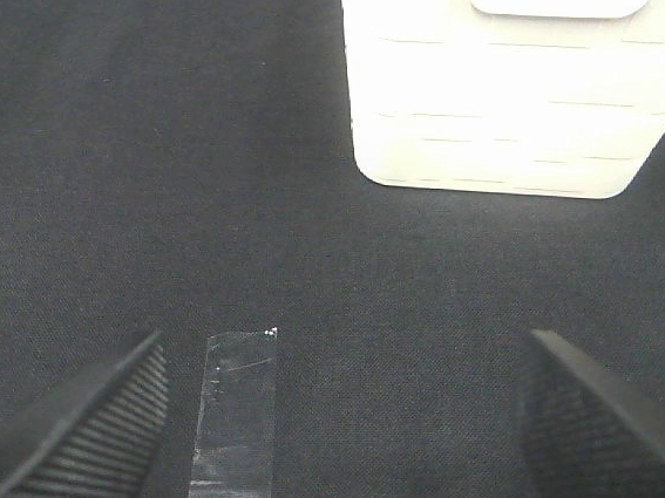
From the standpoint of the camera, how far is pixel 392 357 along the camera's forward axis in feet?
1.186

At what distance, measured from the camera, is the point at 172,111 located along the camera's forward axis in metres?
0.479

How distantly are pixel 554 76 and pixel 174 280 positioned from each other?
26.6 cm

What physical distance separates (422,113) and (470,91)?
3.4 cm

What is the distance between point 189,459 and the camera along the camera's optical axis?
33.0 cm

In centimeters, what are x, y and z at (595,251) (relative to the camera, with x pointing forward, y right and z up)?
(40.3, 18.0, -0.1)

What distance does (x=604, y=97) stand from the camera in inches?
13.34

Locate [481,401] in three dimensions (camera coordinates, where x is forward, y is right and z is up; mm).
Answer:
(347, 87, -89)

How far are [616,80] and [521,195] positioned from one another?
0.119 meters

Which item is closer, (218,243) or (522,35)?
(522,35)

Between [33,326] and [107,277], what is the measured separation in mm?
51

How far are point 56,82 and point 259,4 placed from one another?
0.199 metres

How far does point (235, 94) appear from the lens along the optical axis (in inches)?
19.31

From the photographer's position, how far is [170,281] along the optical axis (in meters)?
0.391

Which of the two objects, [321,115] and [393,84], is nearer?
[393,84]

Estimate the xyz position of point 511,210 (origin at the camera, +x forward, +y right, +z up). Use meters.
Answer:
(0.423, 0.130, 0.028)

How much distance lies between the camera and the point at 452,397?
13.70 inches

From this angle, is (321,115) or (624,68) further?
(321,115)

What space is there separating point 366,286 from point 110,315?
16.4 cm

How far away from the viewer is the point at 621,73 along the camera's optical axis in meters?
0.322

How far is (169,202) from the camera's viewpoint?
0.427 m
